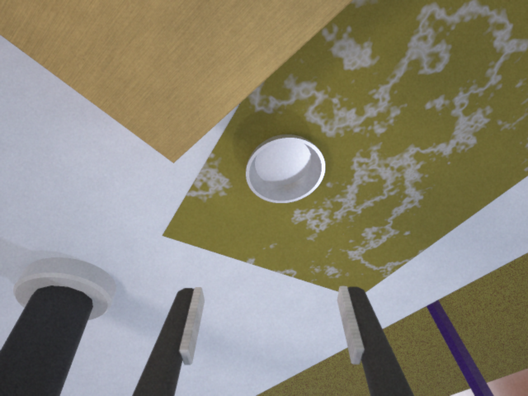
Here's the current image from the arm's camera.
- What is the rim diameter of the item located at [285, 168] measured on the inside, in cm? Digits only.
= 5.5
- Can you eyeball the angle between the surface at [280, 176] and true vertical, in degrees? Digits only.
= 90
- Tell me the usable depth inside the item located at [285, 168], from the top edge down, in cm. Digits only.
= 1.4
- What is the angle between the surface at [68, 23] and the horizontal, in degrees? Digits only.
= 0
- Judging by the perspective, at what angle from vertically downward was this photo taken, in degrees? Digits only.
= 41
